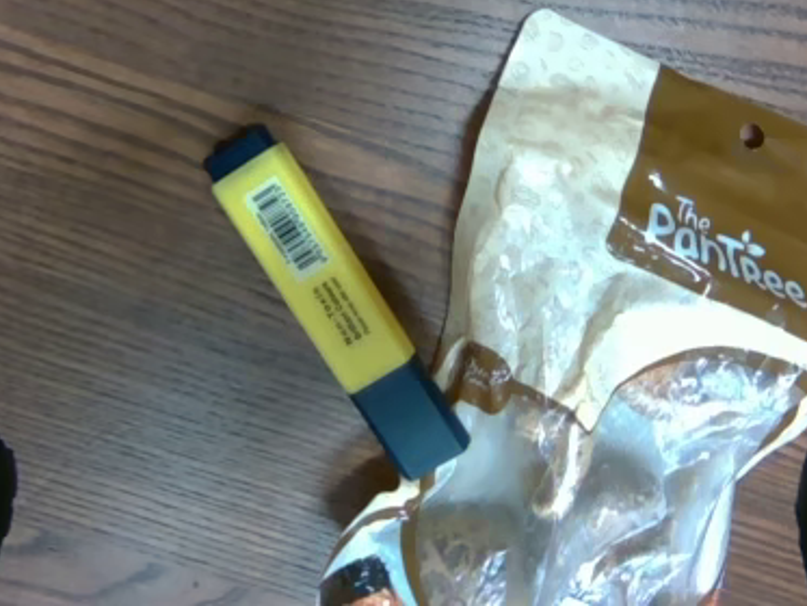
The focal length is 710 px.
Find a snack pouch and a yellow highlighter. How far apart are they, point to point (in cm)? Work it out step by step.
Snack pouch: at (704, 260), depth ≈ 19.6 cm
Yellow highlighter: at (262, 187), depth ≈ 20.3 cm
Gap in the image plane ≈ 12.6 cm
Depth gap = 20.3 - 19.6 = 0.7 cm
Distance = sqrt(gap in the image plane^2 + depth gap^2) = sqrt(12.6^2 + 0.7^2) = 12.6 cm
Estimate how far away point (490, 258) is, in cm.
20.4
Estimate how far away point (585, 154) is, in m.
0.20
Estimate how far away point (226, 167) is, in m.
0.20
